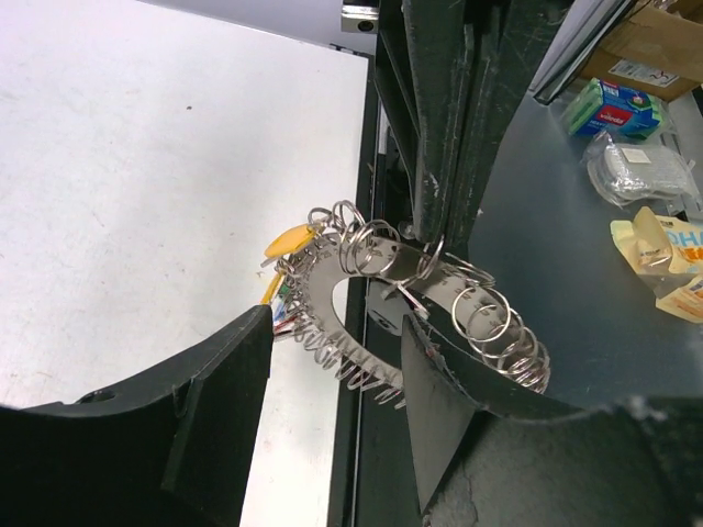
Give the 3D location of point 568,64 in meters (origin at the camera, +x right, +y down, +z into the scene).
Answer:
(0.365, -0.340, 0.710)

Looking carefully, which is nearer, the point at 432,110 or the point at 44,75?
the point at 432,110

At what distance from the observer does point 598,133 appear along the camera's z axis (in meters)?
0.730

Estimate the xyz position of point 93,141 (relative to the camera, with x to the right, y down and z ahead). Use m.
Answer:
(-0.316, -0.158, 0.530)

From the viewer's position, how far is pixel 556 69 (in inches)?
28.58

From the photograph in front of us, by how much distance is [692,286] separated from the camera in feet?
1.838

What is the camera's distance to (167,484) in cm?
6.8

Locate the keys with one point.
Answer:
(291,237)

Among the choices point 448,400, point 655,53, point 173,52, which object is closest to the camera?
point 448,400

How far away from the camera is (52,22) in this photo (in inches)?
23.33

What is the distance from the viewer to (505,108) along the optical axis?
132mm

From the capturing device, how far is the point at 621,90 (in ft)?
2.318

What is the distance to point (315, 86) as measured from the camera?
65.8cm

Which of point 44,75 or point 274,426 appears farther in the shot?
point 44,75

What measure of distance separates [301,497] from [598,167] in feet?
2.133

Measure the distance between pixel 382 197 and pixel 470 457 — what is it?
54.5 cm

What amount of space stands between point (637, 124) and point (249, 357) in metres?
0.812

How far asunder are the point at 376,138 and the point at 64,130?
409 mm
